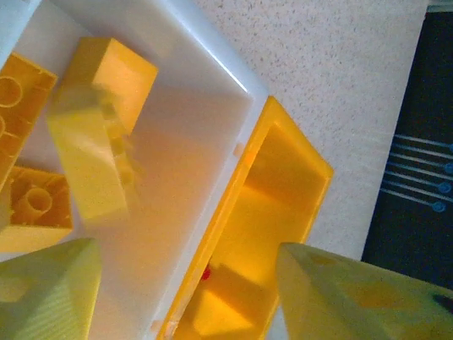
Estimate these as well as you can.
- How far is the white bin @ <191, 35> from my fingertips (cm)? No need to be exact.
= 8
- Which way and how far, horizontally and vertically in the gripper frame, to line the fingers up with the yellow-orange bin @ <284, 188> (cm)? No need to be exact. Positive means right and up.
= (8, -8)
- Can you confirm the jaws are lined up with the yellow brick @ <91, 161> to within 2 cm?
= Nope.
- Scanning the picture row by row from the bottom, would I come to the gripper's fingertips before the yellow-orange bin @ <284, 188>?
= Yep.
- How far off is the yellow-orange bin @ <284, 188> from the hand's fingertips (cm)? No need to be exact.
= 19
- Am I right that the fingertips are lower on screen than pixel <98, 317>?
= Nope.
